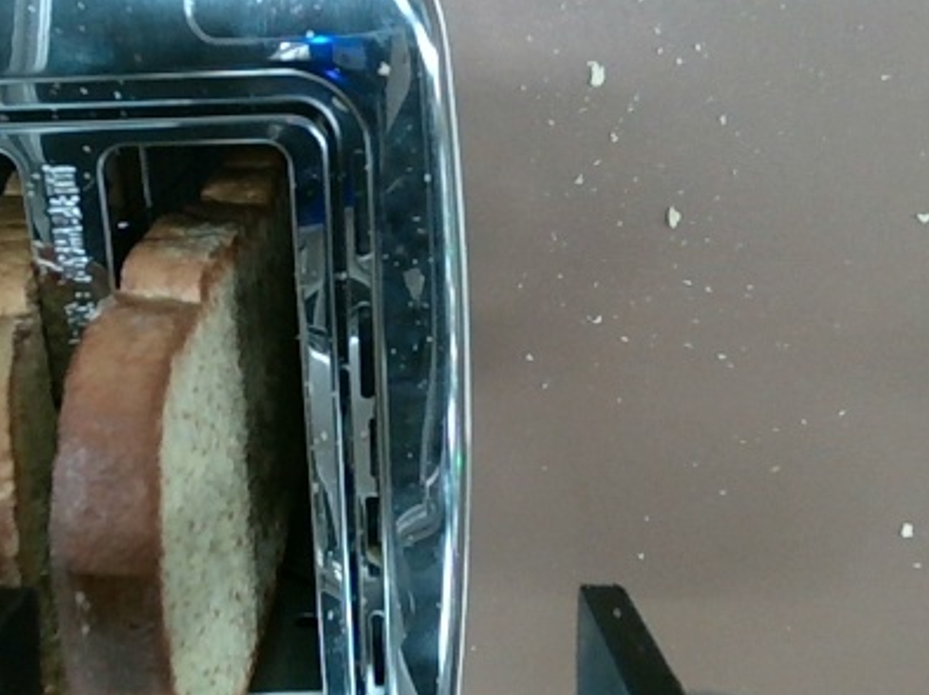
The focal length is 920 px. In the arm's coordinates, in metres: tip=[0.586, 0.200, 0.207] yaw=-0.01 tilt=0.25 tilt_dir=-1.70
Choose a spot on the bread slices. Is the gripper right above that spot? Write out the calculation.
Bread slices: at (159, 507)
Where the gripper would land: (323, 499)
Error right in the picture ≈ -0.023 m
Error up in the picture ≈ 0.025 m
Picture right, in the arm's axes = (cos(yaw), sin(yaw)) = (cos(-0.01), sin(-0.01)) = (1.000, -0.010)
Picture up, in the arm's axes = (-sin(yaw), cos(yaw)) = (0.010, 1.000)
Move = error right · picture right + error up · picture up = -0.023 · (1.000, -0.010) + 0.025 · (0.010, 1.000) = (-0.023, 0.025) m
Target = tip + move = (0.586, 0.200) + (-0.023, 0.025) = (0.563, 0.225) m
Distance to move = √((-0.023)² + 0.025²) = 0.034 m
Lined up (within 0.02 m)? 0.034 ≥ 0.02, so no
